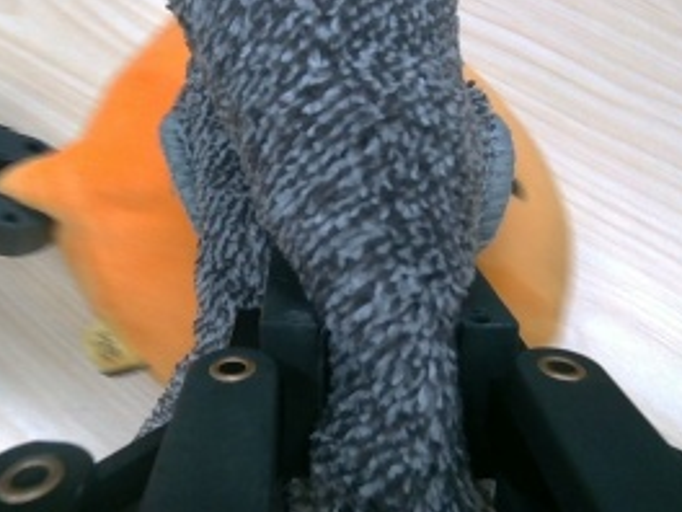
How far off is the grey cloth seen at x=350, y=128 from whoever took this picture? Roughly is fine. Tell me briefly.
About 7 cm.
Okay, how far behind point x=414, y=213 does point x=127, y=89 sit? Roughly is fine. Tell me briefly.
Roughly 6 cm.
Based on this photo, what's the distance between the grey cloth seen at x=350, y=128 and point x=579, y=280? Roughly is fine. Answer in a sentence.
The distance is about 17 cm.
Point x=577, y=241 or point x=528, y=435, farther from camera? Answer in a sentence.
It would be point x=577, y=241.
Report the depth value at point x=579, y=280. Roughly is fine. Tell me briefly.
Depth: 21 cm.
